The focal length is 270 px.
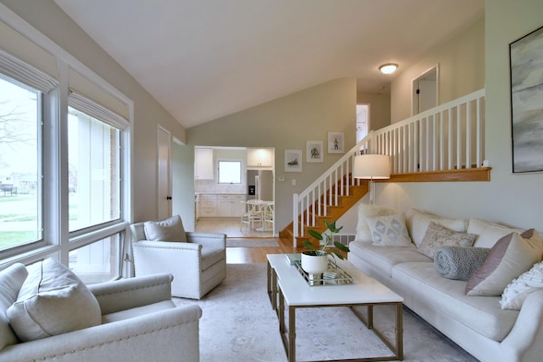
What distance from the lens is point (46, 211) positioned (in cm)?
183

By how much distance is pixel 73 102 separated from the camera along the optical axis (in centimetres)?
200

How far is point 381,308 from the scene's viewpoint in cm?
255

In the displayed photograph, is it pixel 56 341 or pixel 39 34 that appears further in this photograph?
pixel 39 34

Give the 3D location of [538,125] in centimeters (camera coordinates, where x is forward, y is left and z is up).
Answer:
(229, -224, 47)

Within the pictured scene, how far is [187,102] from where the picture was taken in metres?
4.26

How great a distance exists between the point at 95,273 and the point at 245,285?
4.88 feet

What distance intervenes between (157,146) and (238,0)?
2.39 metres

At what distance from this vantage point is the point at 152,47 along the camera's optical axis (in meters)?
2.51

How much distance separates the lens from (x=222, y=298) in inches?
108

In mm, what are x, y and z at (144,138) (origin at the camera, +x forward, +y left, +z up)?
(3454, 1617, 534)

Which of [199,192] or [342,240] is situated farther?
[199,192]

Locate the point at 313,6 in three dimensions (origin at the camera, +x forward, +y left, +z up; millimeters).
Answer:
(2848, -439, 1835)

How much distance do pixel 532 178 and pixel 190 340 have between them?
2950mm

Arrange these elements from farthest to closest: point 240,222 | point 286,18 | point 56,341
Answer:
1. point 240,222
2. point 286,18
3. point 56,341

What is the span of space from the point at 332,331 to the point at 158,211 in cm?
298

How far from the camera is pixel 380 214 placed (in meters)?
3.53

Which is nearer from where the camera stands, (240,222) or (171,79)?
(171,79)

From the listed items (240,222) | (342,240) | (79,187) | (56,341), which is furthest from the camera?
(240,222)

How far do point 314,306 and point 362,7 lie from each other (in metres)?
3.33

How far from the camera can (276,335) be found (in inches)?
82.2

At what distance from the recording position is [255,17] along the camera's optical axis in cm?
263

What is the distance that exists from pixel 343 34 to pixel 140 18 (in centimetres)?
274
